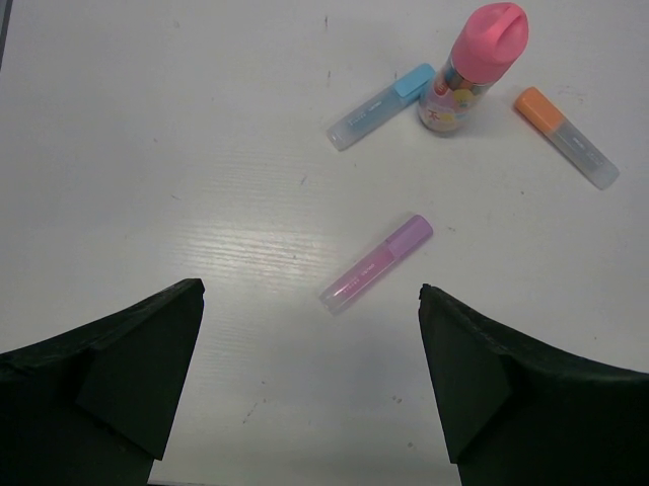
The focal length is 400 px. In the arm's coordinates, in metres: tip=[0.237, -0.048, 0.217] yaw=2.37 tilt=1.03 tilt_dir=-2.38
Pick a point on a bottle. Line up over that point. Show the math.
Bottle: at (492, 39)
Going straight down, the gripper lands at: (303, 298)
Error right in the image ≈ 0.115 m
Error up in the image ≈ 0.161 m
Image right, in the arm's axes = (cos(yaw), sin(yaw)) = (cos(2.37), sin(2.37)) = (-0.717, 0.697)
Image up, in the arm's axes = (-sin(yaw), cos(yaw)) = (-0.697, -0.717)
Move = error right × image right + error up × image up = 0.115 × (-0.717, 0.697) + 0.161 × (-0.697, -0.717) = (-0.195, -0.035) m
Goal = tip + move = (0.237, -0.048) + (-0.195, -0.035) = (0.042, -0.083) m
Length of the move = √((-0.195)² + (-0.035)²) = 0.198 m
Already lined up (within 0.02 m)? 0.198 ≥ 0.02, so no
